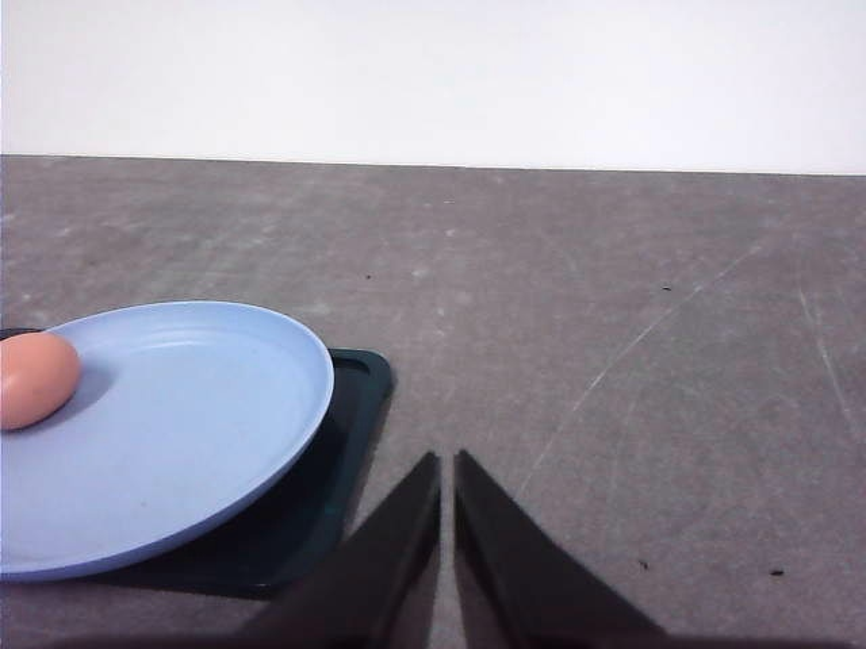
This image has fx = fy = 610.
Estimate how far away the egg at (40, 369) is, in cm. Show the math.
Actual size ≈ 4.9 cm
Edge pixels: (40, 330), (40, 421)
Apparent size = 421 − 330 = 91 px
Depth = focal length × actual size / apparent size = 610 × 4.9 / 91 = 32.8 cm
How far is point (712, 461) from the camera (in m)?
0.30
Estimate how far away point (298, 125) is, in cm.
71.6
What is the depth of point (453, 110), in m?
0.69
